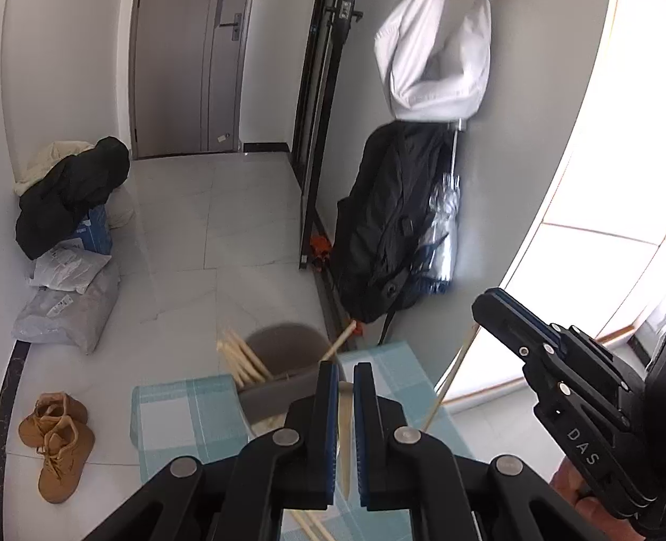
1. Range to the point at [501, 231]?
Maybe 49.3 cm.
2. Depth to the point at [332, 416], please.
It's about 8.5 cm away.
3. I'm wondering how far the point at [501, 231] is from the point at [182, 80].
That's roughly 237.0 cm.
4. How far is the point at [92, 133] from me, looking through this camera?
Somewhere near 146.4 cm.
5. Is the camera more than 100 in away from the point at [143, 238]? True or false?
false
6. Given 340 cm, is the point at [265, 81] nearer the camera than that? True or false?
true
